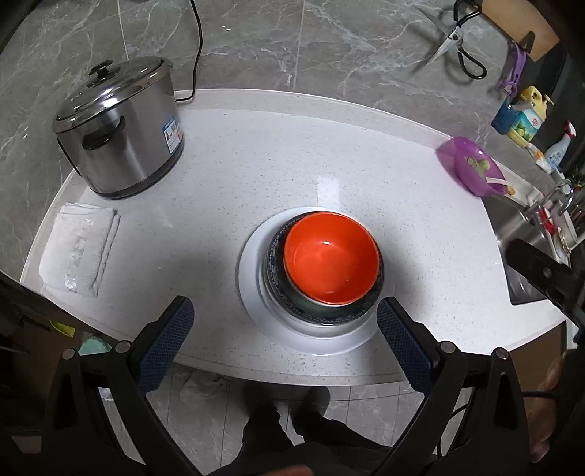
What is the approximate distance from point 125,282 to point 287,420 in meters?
0.927

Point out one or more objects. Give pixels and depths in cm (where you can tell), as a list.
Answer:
- sink (519, 230)
- white plate (252, 293): 27.6 cm
- dark bowl (329, 312): 22.2 cm

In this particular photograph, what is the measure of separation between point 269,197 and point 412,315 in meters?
0.293

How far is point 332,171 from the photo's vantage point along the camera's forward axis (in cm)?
42.1

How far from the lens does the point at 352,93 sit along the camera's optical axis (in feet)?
1.495

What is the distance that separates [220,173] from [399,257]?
34.6cm

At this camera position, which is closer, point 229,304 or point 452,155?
point 229,304

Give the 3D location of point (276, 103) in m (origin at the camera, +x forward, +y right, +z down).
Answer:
(0.483, -0.039, -0.335)

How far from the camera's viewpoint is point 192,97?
0.463m

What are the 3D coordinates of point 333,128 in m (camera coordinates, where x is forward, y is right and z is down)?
(0.510, 0.103, -0.276)

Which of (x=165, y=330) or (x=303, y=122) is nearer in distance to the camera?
(x=165, y=330)

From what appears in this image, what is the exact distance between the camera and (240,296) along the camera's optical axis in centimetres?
27.7

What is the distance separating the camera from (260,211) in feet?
1.155

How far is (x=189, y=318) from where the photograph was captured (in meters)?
0.098

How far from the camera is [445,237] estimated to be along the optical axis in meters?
0.370

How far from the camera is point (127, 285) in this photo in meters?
0.260

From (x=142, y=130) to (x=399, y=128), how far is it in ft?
1.939

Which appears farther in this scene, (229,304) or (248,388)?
(248,388)
